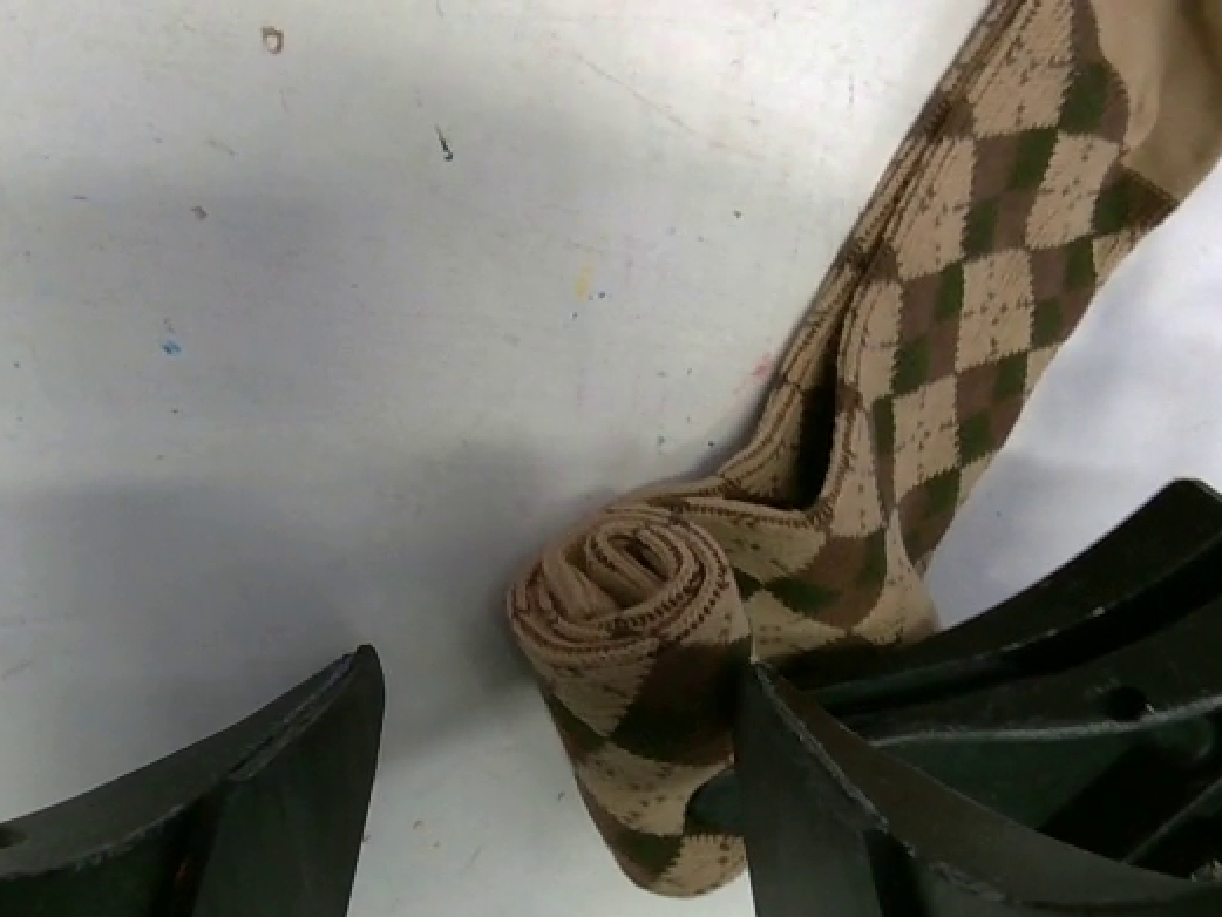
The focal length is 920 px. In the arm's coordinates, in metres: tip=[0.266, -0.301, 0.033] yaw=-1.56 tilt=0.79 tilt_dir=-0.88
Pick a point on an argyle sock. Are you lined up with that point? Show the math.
Argyle sock: at (1077, 116)
Where the gripper would land if lowered vertically: (541, 667)
Error right in the image ≈ 0.134 m
Error up in the image ≈ 0.088 m
Image right, in the arm's axes = (cos(yaw), sin(yaw)) = (cos(-1.56), sin(-1.56)) = (0.011, -1.000)
Image up, in the arm's axes = (-sin(yaw), cos(yaw)) = (1.000, 0.011)
Move = error right · image right + error up · image up = 0.134 · (0.011, -1.000) + 0.088 · (1.000, 0.011) = (0.089, -0.133) m
New position = tip + move = (0.266, -0.301) + (0.089, -0.133) = (0.355, -0.434) m
Length of the move = √(0.089² + (-0.133)²) = 0.160 m
Lined up (within 0.02 m)? 0.160 ≥ 0.02, so no
